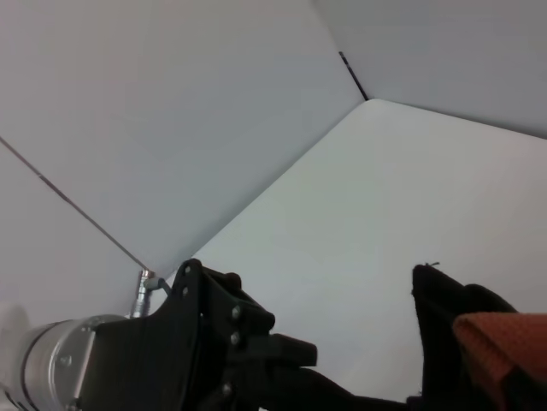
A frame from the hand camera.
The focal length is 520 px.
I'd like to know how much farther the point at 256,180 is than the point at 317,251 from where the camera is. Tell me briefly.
Something like 18.8 centimeters.
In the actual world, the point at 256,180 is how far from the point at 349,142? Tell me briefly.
Approximately 15.4 centimeters.
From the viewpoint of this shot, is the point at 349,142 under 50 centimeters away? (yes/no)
No.
